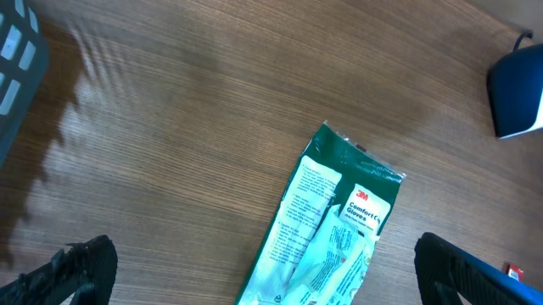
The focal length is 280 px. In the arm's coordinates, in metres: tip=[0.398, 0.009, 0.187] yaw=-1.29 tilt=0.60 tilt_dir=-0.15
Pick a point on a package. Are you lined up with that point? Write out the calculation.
Package: at (308, 269)
Spot straight below the gripper: (218, 199)
Gap right in the picture ≈ 0.092 m
Gap up in the picture ≈ -0.071 m
Picture right, in the arm's axes = (cos(yaw), sin(yaw)) = (cos(-1.29), sin(-1.29)) = (0.277, -0.961)
Picture up, in the arm's axes = (-sin(yaw), cos(yaw)) = (0.961, 0.277)
Move = gap right × picture right + gap up × picture up = 0.092 × (0.277, -0.961) + (-0.071) × (0.961, 0.277) = (-0.043, -0.108) m
New position = tip + move = (0.398, 0.009) + (-0.043, -0.108) = (0.355, -0.099) m
Distance to move = √((-0.043)² + (-0.108)²) = 0.116 m
Lined up (within 0.02 m)? 0.116 ≥ 0.02, so no
